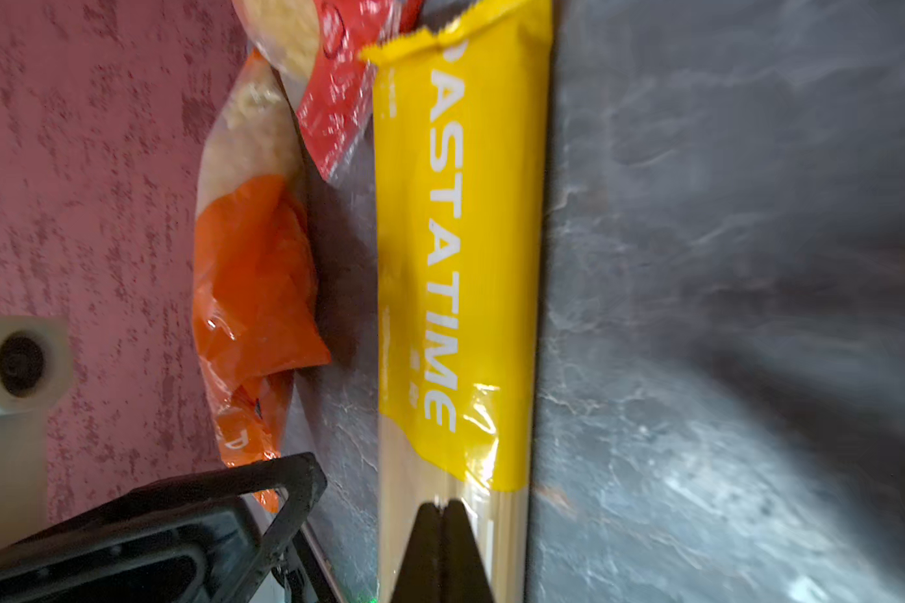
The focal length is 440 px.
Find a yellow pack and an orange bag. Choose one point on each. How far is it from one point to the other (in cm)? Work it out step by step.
Yellow pack: pixel (461, 87), depth ≈ 13.4 cm
Orange bag: pixel (254, 298), depth ≈ 24.0 cm
Difference across the image ≈ 12.5 cm
Depth difference = 24.0 - 13.4 = 10.6 cm
Total distance = √(difference across the image² + depth difference²) = √(12.5² + 10.6²) = 16.4 cm
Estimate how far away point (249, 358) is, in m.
0.223
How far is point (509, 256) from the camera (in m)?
0.135
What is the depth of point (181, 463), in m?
0.536
